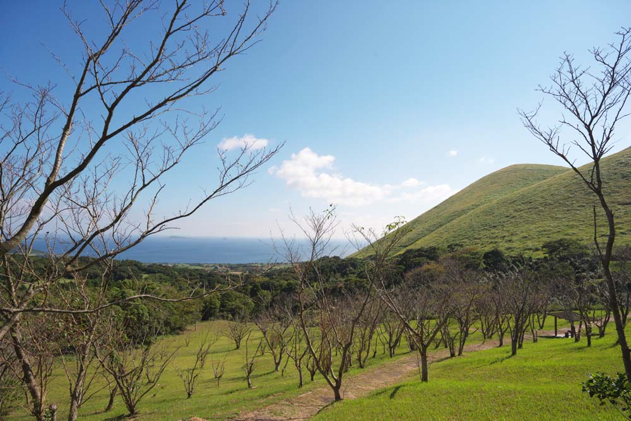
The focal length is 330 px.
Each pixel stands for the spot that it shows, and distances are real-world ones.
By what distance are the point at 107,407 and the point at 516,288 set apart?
26.0 metres

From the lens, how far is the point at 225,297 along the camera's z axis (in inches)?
1804

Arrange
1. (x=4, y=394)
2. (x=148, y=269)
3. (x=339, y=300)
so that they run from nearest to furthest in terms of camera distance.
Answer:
(x=4, y=394)
(x=339, y=300)
(x=148, y=269)

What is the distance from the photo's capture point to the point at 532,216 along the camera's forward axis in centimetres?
6456

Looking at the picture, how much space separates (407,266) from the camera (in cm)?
5131

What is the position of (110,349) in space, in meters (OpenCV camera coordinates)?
(-5.39, 3.64, 8.60)

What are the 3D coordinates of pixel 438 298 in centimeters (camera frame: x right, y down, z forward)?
(950, 680, 2523)

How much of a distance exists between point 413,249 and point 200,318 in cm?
4091

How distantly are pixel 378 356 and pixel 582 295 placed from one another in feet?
50.8

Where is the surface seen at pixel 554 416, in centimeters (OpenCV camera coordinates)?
(550, 476, 755)

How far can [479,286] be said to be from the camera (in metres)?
25.8

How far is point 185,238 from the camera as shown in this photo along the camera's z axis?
7.51 metres

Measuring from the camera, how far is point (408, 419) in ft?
28.6

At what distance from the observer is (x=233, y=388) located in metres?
18.6

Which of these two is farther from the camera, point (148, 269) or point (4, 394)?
point (148, 269)

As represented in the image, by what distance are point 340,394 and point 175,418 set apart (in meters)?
6.28

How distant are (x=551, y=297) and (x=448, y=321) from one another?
34.1 ft

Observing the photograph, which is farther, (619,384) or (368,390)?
(368,390)

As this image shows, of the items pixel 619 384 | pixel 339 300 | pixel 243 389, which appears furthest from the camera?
pixel 339 300

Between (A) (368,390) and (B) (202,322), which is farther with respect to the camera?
(B) (202,322)

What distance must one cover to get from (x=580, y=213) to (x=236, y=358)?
205ft

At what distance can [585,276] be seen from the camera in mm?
29625

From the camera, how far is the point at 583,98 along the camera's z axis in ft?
16.6
